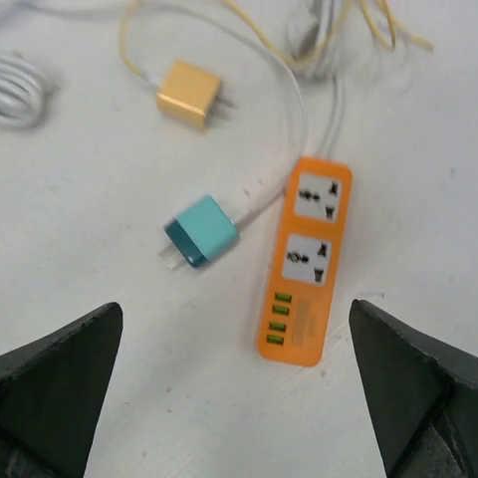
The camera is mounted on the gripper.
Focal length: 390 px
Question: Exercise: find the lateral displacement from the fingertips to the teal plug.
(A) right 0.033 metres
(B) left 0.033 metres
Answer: B

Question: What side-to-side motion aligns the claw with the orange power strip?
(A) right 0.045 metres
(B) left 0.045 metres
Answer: A

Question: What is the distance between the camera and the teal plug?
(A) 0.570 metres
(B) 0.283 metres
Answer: B

